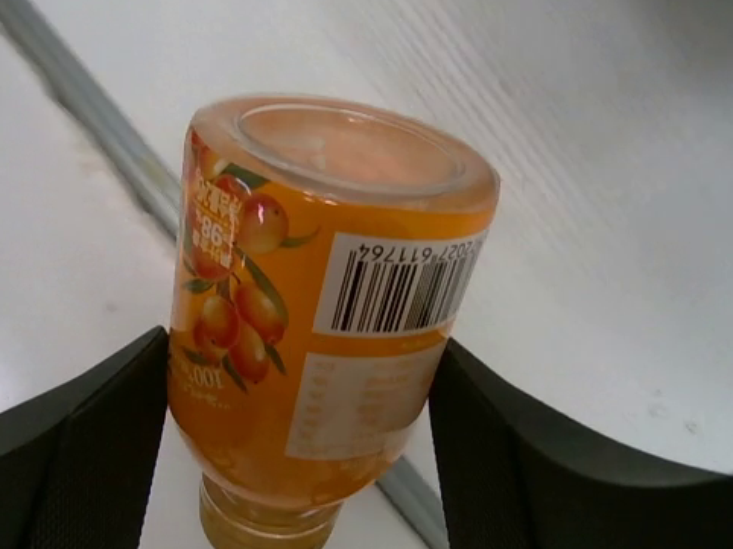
Query: For this image, is pixel [516, 212] less than 500 millimetres away from the camera? Return a boolean.
Result: true
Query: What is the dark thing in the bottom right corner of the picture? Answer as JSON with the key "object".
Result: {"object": "black gripper finger"}
Query: Distance from the short orange bottle at [326, 312] to pixel [695, 321]?
Result: 184 millimetres
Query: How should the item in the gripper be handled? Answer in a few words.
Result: Grip its sides firmly without squeezing hard.
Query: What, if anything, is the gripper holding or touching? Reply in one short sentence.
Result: The gripper is holding an upside-down orange bottle between its two black fingers.
Query: How much more distant from the viewpoint is the spot at [82, 84] than the short orange bottle at [326, 312]?
Result: 141 millimetres
